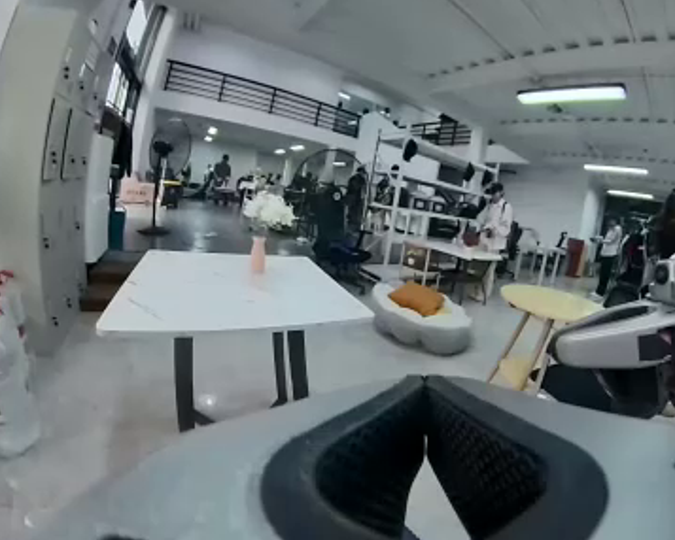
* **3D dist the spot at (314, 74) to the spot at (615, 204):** 18.0 ft
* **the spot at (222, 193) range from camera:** 15.5 ft
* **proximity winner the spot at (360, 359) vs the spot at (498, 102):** the spot at (360, 359)
